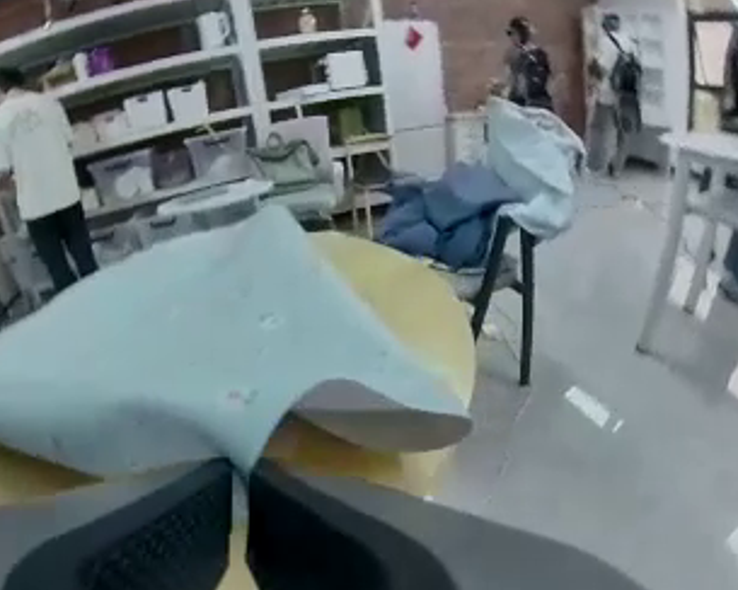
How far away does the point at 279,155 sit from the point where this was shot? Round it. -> roughly 2.3 m
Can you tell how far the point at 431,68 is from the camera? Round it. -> roughly 2.7 m
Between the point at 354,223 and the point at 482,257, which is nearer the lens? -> the point at 482,257
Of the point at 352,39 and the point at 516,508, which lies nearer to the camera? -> the point at 516,508
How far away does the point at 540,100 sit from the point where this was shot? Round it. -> roughly 2.9 m
